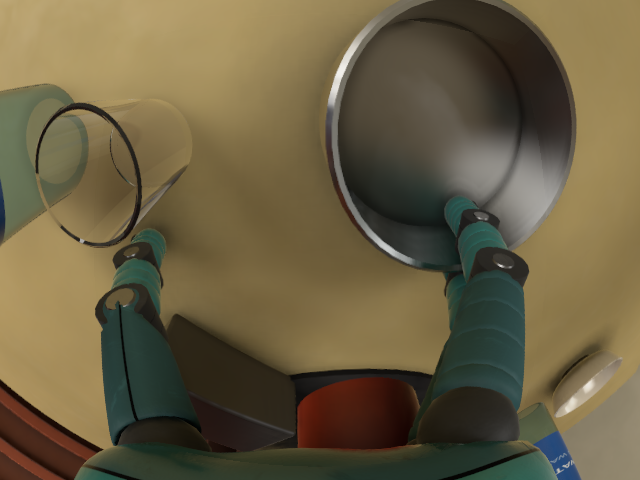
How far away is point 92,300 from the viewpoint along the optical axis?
0.154 meters

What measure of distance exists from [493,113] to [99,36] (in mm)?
187

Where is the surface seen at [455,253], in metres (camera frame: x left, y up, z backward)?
(-0.057, -0.006, -0.113)

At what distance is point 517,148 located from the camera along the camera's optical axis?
0.380ft

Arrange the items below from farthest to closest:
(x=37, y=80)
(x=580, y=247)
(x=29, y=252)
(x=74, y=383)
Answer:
(x=74, y=383)
(x=580, y=247)
(x=29, y=252)
(x=37, y=80)

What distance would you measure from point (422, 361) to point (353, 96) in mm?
187

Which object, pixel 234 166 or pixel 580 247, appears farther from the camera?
pixel 580 247

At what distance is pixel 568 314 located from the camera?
19.3cm

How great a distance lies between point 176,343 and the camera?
0.143 meters

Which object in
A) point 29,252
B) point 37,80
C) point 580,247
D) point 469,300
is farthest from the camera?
point 580,247

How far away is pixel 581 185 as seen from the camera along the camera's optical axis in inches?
5.14

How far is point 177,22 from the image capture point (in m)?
0.086

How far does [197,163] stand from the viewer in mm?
118

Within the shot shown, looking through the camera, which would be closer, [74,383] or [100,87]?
[100,87]

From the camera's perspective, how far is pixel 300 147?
0.118m

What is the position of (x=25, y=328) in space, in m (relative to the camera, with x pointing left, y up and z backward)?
(0.299, -0.090, -0.173)

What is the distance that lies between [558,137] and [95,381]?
0.401 m

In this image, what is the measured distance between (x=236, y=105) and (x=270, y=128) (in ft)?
0.058

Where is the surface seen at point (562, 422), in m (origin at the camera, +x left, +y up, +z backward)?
(-0.604, -0.454, -0.432)

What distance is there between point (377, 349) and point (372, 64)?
0.554 ft

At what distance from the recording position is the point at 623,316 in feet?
0.730

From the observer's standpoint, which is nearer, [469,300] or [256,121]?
[469,300]

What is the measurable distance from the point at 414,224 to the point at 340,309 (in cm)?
6.5
